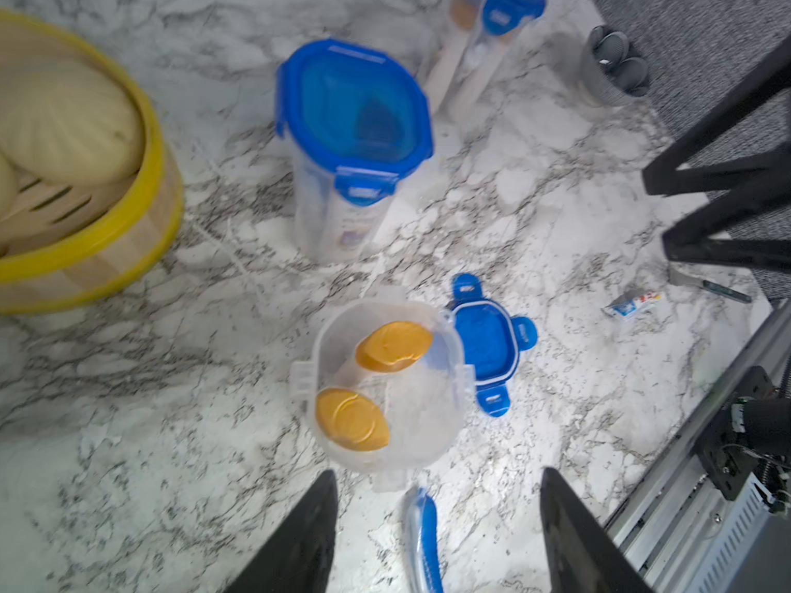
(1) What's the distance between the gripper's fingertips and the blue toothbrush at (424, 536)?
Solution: 8.2 inches
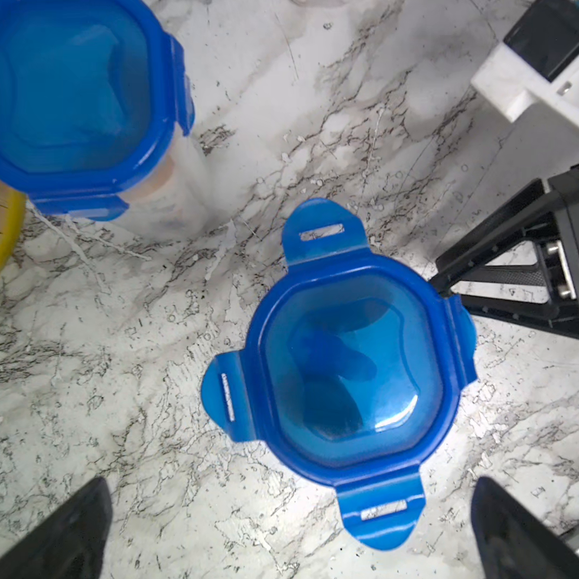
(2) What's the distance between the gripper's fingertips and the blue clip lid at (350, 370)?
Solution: 2.0 inches
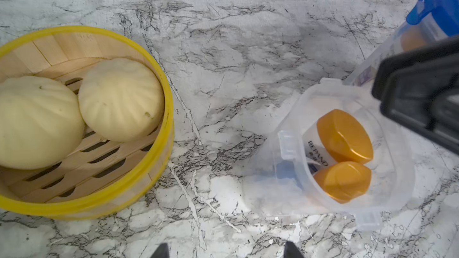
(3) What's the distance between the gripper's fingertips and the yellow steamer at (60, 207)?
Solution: 4.9 inches
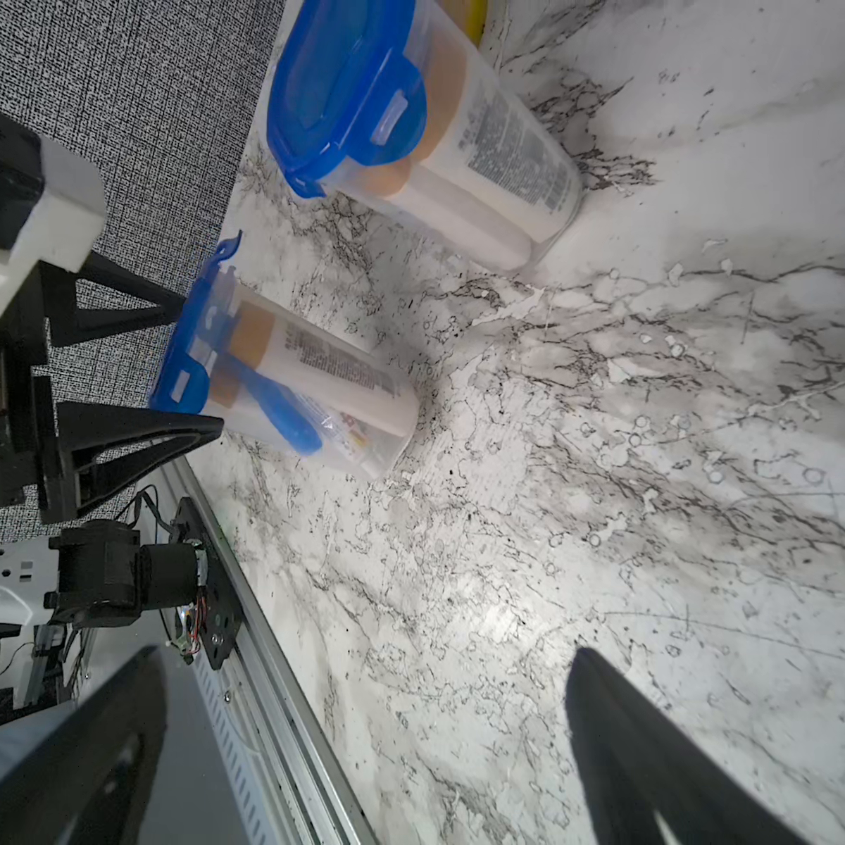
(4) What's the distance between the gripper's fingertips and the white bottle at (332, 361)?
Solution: 7.4 inches
